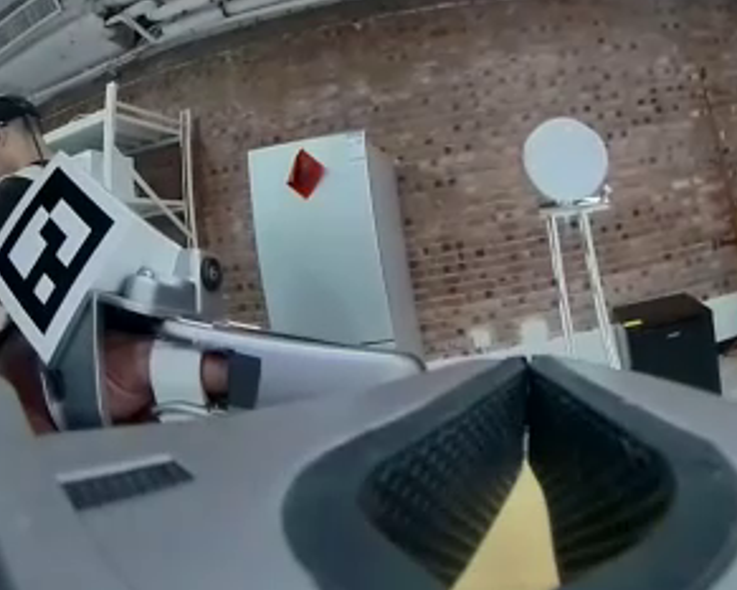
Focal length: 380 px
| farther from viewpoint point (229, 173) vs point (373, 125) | Point (229, 173). |
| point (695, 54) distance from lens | 4 ft. |
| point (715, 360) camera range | 4 ft. |
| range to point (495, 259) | 7 ft. |
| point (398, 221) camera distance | 7 ft. |
